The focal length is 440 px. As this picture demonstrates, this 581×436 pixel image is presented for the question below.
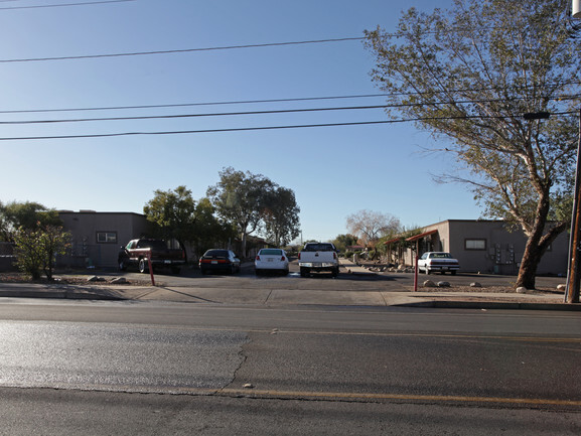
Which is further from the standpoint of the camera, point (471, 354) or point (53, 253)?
point (53, 253)

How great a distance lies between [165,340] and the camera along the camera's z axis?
709 cm

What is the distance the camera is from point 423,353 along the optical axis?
6448mm

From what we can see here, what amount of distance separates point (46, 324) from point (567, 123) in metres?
17.5

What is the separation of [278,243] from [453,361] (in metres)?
62.3

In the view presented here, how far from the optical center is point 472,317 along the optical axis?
34.7 ft

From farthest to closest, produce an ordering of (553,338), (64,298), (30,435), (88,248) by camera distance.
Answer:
(88,248) → (64,298) → (553,338) → (30,435)

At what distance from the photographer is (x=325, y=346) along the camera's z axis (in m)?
6.81

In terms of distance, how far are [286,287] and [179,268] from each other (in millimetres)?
10183

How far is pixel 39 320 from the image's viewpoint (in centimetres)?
880

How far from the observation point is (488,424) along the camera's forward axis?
4024mm

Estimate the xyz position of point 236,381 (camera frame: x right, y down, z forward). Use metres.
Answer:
(-0.65, 1.94, 5.18)

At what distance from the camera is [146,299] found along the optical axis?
13.9 meters

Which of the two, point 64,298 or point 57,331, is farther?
point 64,298

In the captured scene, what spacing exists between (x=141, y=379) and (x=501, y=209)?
57.5 feet

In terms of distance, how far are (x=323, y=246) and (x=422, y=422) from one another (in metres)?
18.7

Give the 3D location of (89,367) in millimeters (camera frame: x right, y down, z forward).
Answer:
(-2608, 1931, 5660)

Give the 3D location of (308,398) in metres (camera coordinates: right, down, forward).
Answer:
(0.19, 1.92, 4.64)

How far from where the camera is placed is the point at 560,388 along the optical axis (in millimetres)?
4991

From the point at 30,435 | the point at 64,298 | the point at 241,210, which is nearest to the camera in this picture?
the point at 30,435

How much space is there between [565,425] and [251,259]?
2429 inches

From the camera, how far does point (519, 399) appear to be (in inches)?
183

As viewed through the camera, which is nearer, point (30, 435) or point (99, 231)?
point (30, 435)
